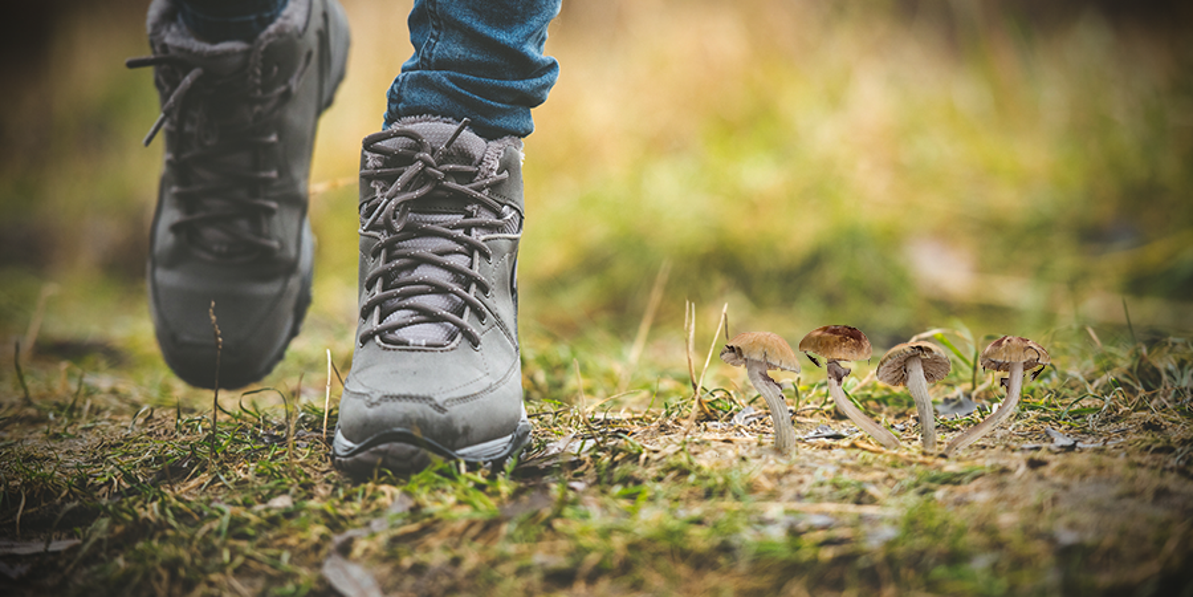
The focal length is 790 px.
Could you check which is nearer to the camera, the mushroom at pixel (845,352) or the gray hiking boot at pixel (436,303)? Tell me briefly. That's the mushroom.
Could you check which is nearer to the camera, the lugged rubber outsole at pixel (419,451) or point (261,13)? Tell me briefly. That's the lugged rubber outsole at pixel (419,451).
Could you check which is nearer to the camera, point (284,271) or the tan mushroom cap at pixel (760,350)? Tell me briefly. That's the tan mushroom cap at pixel (760,350).
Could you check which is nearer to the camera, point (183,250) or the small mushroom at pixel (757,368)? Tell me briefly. That's the small mushroom at pixel (757,368).
